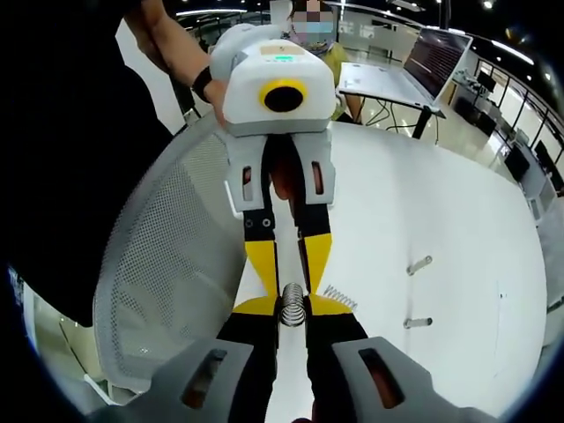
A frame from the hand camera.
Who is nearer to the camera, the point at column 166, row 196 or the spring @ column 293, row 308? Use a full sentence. In this photo, of the point at column 166, row 196 and the spring @ column 293, row 308, the one closer to the camera is the spring @ column 293, row 308.
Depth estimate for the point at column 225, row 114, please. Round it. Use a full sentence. The depth of the point at column 225, row 114 is 10 centimeters.
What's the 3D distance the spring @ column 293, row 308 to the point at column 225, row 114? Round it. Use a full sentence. Going straight from the spring @ column 293, row 308 to the point at column 225, row 114 covers 13 centimeters.
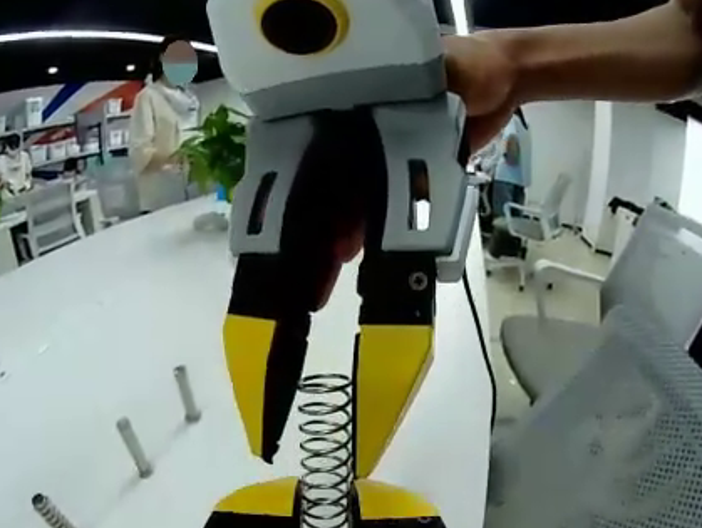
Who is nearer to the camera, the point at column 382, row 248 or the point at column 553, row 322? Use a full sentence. In this photo, of the point at column 382, row 248 and the point at column 553, row 322, the one closer to the camera is the point at column 382, row 248.
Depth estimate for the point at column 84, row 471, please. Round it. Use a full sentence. The depth of the point at column 84, row 471 is 20 centimeters.
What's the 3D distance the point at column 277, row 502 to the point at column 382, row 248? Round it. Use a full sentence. Going straight from the point at column 277, row 502 to the point at column 382, row 248 covers 8 centimeters.
